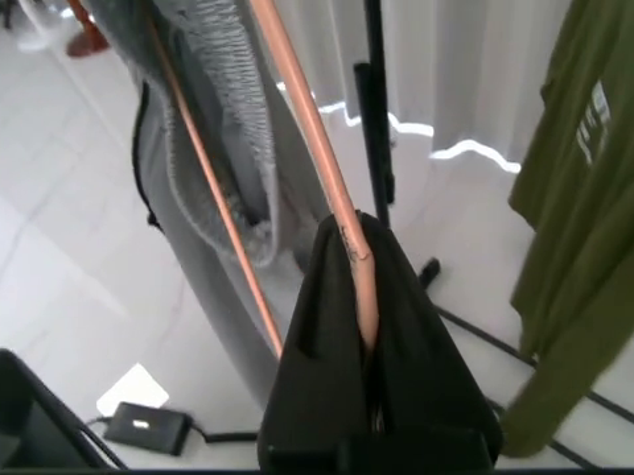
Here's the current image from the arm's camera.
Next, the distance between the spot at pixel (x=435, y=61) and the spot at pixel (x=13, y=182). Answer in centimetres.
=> 179.7 cm
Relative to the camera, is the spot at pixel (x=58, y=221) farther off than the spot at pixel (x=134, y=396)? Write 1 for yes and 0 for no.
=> 1
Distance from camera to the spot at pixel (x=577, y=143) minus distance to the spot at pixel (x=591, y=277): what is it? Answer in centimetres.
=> 11.6 cm
